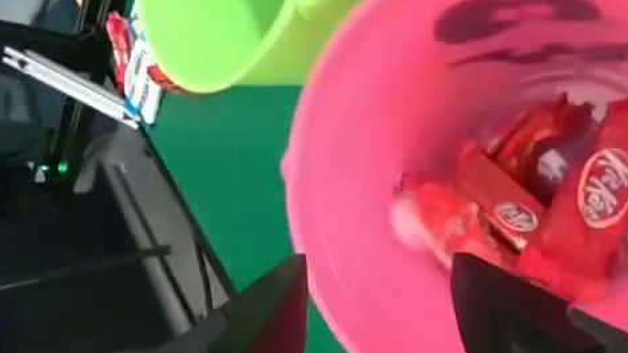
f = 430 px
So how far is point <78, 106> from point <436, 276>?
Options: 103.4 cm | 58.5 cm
58.5 cm
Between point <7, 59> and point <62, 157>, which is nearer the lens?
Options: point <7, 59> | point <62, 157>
point <7, 59>
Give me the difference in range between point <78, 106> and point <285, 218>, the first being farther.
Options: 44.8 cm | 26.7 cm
26.7 cm
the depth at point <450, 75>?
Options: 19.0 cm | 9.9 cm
19.0 cm
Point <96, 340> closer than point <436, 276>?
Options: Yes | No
No
